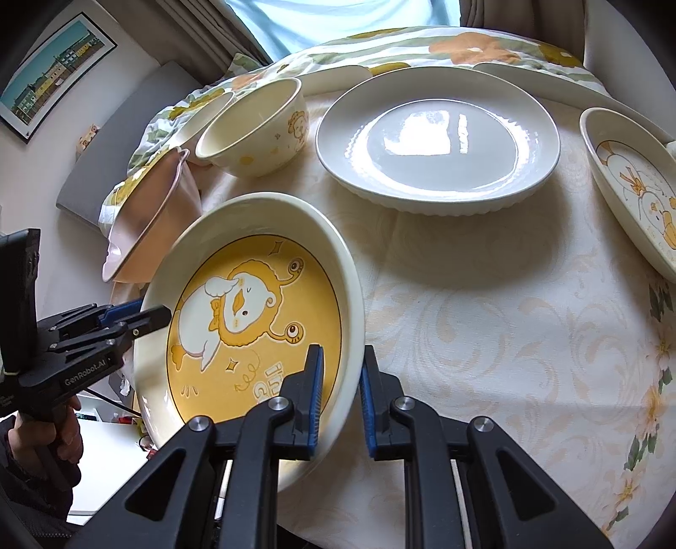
**Question:** At what distance from the camera does the point at (418, 142) appear in millimetres? No need to be exact.
**Answer:** Somewhere near 172 mm.

**Question:** Can you tell how far the point at (427, 444) is from the camera in millimetres? No need to be exact.
**Answer:** 60 mm.

**Question:** Quick sanity check: the point at (152, 142) more than 1800 mm out from the camera?
**Answer:** Nope.

**Question:** What distance separates the point at (418, 142) from the point at (152, 142) in millimetres? No need to be exact.
**Answer:** Roughly 1194 mm in a straight line.

**Question:** Straight-line distance, the point at (526, 419) to the point at (468, 185) in millimetres? No need to be exact.
**Answer:** 143 mm or so.

**Question:** Estimate the distance between the camera and the point at (468, 185). Answer in millimetres. No need to be exact.
**Answer:** The point at (468, 185) sits about 145 mm away.

**Question:** Looking at this photo, would you say the point at (224, 224) is nearer to the camera than the point at (526, 419)?
**Answer:** Nope.

**Question:** I'd like the distance from the camera to the point at (493, 207). Answer in millimetres. No need to be exact.
**Answer:** Maybe 112 mm.

